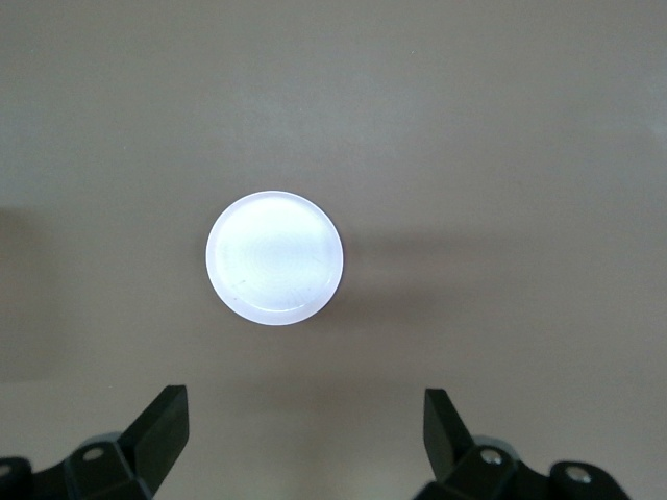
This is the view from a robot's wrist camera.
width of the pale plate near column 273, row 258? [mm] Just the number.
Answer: 185
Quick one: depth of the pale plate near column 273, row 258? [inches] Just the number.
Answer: 21.7
